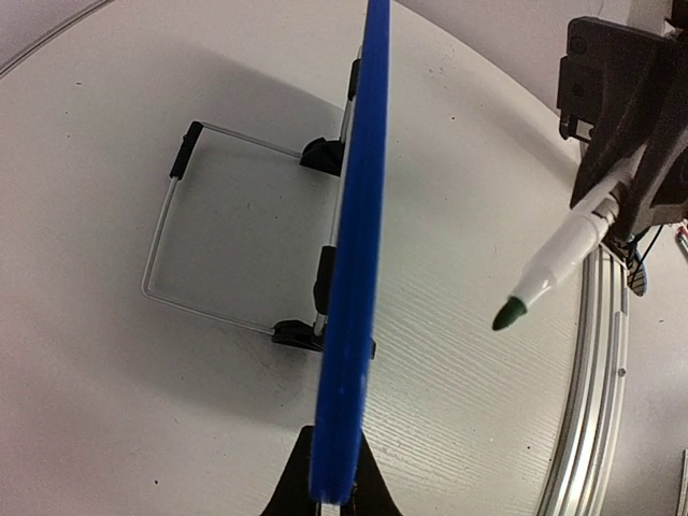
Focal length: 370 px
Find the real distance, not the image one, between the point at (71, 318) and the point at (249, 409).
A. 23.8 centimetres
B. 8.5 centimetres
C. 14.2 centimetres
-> C
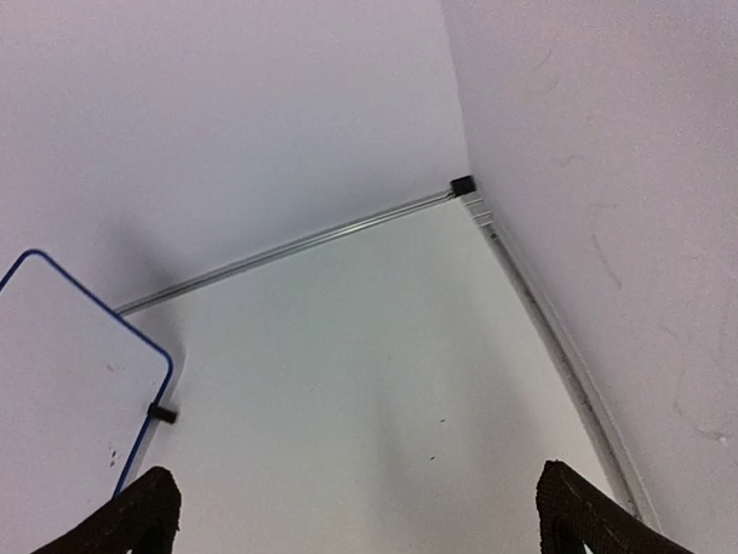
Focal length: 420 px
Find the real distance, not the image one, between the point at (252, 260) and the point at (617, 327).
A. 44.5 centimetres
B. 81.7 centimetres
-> A
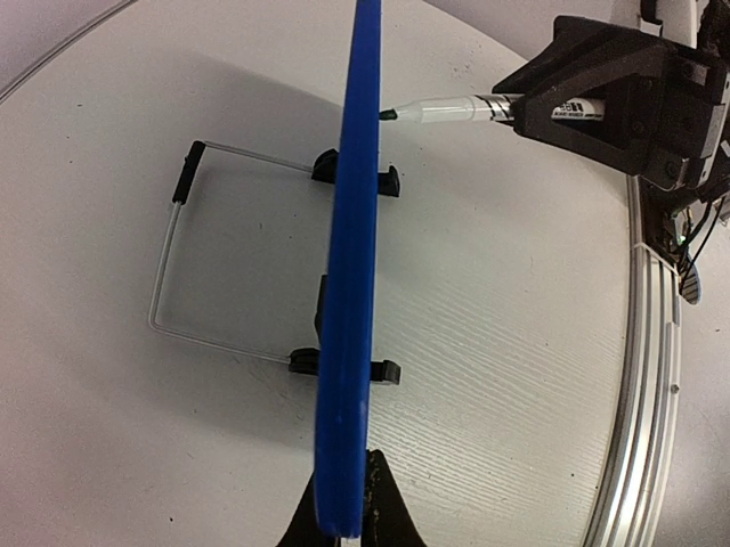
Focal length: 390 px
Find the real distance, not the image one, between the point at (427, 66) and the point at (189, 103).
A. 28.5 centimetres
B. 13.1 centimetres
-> A
